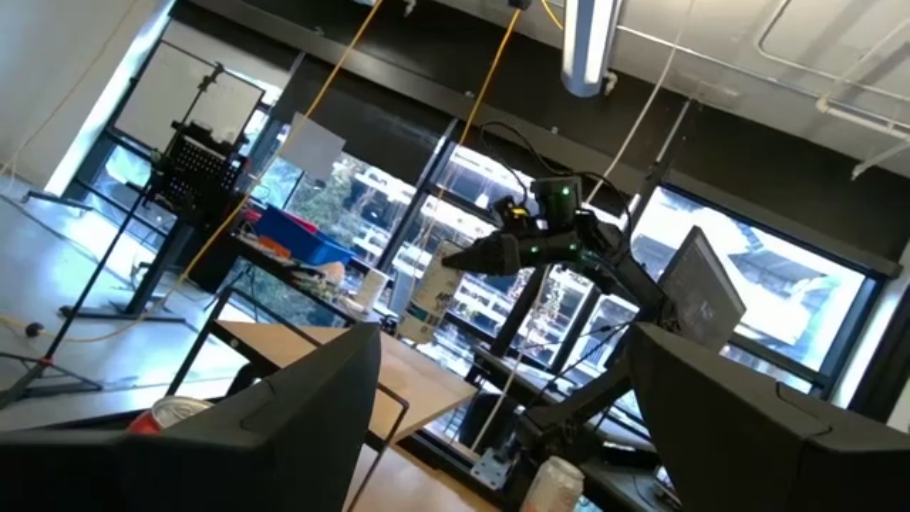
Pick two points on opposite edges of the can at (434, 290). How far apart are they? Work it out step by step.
Real size ≈ 15.3 cm
Edges: (411, 340), (456, 246)
Size in pixels = √((456 − 411)² + (340 − 246)²) = 104 px
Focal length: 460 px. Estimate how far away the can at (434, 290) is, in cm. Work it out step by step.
Distance from the camera = focal length × real size / size in pixels = 460 × 15.3 / 104 = 67.7 cm
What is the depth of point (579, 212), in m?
0.697
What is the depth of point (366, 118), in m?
3.752
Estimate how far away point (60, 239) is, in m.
3.251
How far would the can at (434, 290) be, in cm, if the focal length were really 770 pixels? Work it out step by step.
Distance from the camera = focal length × real size / size in pixels = 770 × 15.3 / 104 = 113.3 cm
